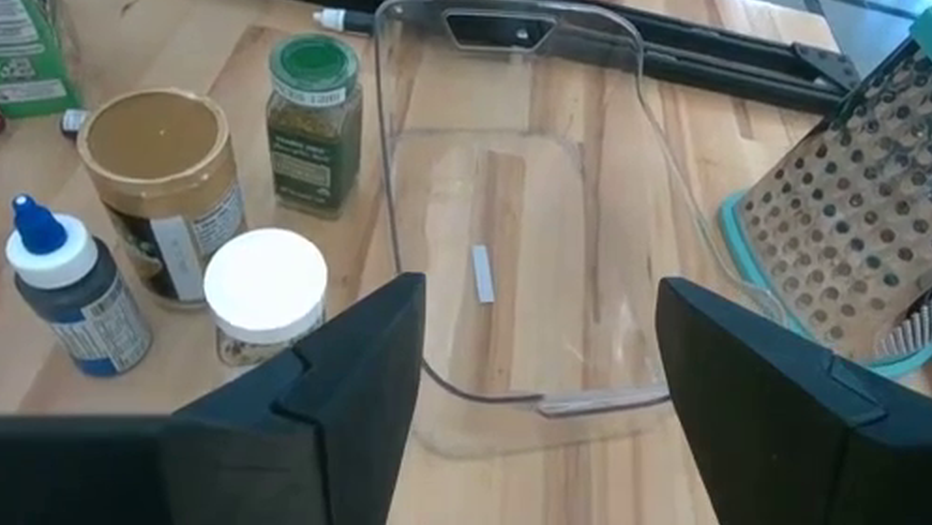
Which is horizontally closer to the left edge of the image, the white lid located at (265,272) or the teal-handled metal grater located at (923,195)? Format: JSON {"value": "the white lid"}
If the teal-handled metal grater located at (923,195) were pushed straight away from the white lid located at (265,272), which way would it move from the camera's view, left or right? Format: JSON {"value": "right"}
